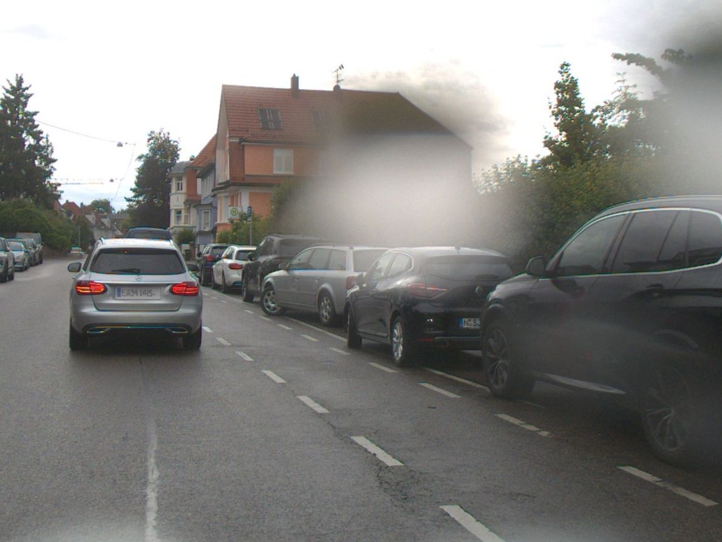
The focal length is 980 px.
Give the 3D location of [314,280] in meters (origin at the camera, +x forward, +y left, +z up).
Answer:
(18.96, 0.91, -0.17)

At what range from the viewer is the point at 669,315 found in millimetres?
6924

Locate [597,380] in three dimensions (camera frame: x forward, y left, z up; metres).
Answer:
(8.02, -1.88, -0.83)

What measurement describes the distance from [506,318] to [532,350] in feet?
1.92

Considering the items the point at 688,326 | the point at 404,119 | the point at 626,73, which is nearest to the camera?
the point at 688,326

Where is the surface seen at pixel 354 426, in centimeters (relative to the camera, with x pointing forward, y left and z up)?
(763, 5, -115)

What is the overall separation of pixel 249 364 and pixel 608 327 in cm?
462

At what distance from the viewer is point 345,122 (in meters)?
73.1

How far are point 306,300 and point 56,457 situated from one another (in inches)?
505

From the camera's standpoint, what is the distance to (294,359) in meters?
11.7

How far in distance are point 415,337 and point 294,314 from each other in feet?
24.0

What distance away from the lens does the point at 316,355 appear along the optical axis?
12.3 m

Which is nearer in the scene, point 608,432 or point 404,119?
point 608,432

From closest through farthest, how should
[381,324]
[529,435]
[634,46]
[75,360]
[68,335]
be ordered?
1. [529,435]
2. [75,360]
3. [381,324]
4. [68,335]
5. [634,46]

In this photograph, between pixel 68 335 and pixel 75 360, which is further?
pixel 68 335

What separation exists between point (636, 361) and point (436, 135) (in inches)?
2653

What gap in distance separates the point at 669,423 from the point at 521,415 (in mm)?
1385

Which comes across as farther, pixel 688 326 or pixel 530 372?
pixel 530 372

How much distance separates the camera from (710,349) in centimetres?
647

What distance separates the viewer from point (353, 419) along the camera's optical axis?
7.89 metres

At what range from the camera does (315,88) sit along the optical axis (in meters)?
75.6

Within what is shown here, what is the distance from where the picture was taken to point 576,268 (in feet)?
27.6

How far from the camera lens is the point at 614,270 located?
7.83 meters
